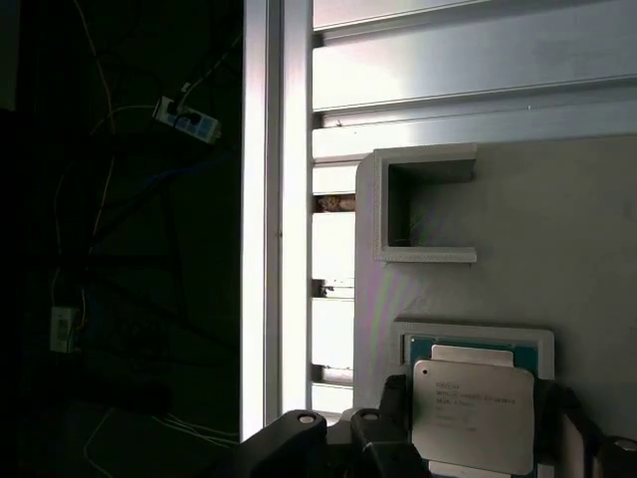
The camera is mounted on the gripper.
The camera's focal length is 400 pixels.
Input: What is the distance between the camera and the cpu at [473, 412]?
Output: about 13.8cm
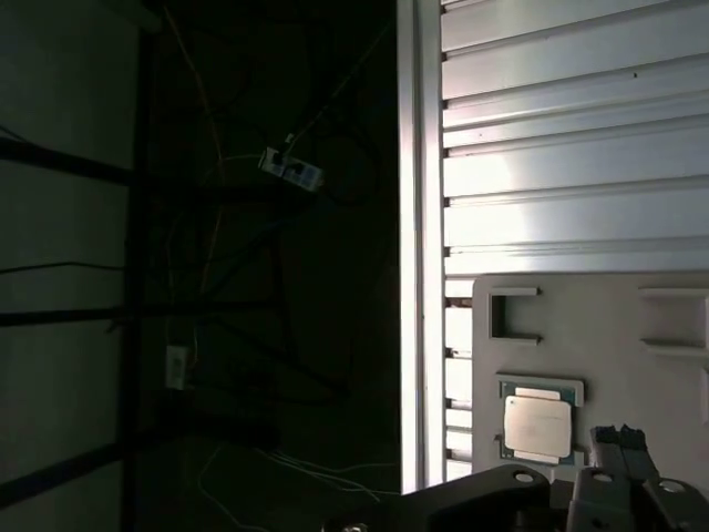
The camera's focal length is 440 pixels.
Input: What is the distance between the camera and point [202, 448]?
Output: about 130.0cm
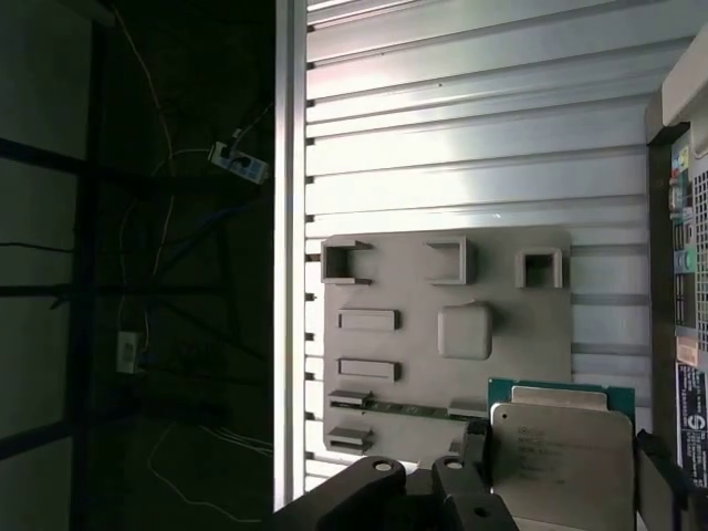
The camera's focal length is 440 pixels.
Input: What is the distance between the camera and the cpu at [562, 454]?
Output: about 15.0cm
